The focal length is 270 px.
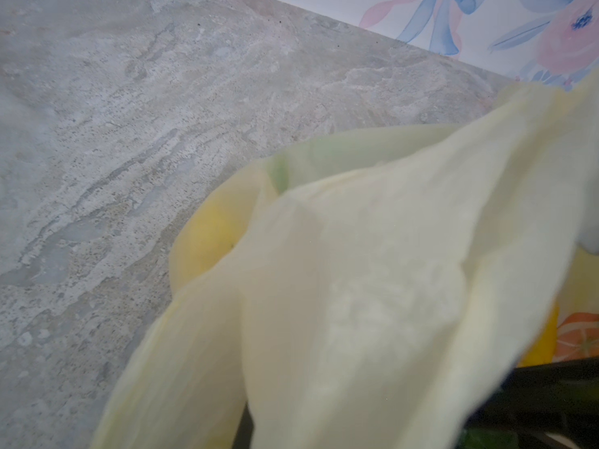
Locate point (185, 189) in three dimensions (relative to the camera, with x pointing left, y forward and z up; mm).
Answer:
(81, 184, 23)

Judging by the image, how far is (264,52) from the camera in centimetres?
30.1

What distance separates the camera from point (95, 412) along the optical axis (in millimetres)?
112

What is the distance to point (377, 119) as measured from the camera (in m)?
0.311

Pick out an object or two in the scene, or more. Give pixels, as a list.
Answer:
- film (351, 281)

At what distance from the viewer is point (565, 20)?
49.2 centimetres

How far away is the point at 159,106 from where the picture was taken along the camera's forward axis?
0.697 ft

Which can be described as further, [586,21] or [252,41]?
[586,21]

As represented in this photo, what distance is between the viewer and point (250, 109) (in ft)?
0.814

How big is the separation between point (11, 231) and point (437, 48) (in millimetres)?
595

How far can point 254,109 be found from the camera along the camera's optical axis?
0.819ft

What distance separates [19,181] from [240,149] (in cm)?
14.3

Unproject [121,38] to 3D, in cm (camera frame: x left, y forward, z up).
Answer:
(16.2, 23.7, 15.9)

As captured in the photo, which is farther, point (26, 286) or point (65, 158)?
point (65, 158)

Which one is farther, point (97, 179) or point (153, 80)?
point (153, 80)

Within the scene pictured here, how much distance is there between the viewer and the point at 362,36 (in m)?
0.401

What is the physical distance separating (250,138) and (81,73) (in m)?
0.141

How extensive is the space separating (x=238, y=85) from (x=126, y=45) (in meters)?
0.102
